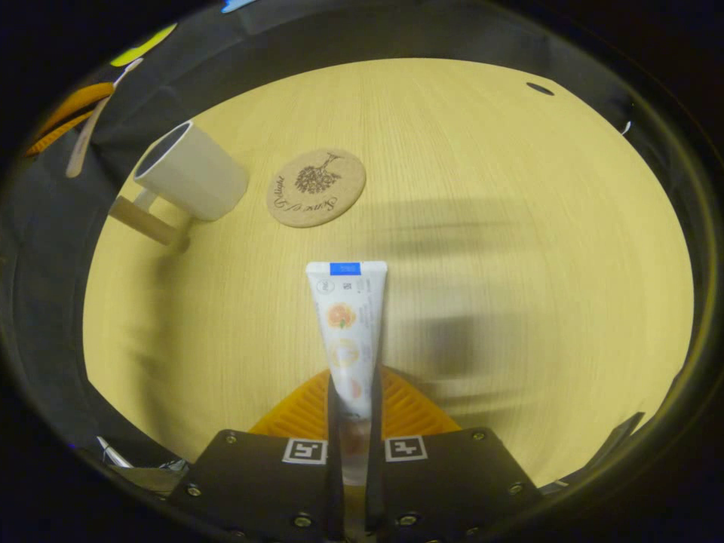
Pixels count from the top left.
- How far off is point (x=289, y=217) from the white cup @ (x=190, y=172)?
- around 9.7 centimeters
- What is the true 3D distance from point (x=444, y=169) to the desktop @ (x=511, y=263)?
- around 9.8 centimeters
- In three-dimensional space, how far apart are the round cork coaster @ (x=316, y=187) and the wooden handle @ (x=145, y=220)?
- around 15.7 centimeters
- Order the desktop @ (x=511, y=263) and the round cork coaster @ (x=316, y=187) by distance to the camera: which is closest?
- the desktop
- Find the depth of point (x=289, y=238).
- around 18.2 centimeters
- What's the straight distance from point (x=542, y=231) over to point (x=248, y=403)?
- around 26.0 centimeters
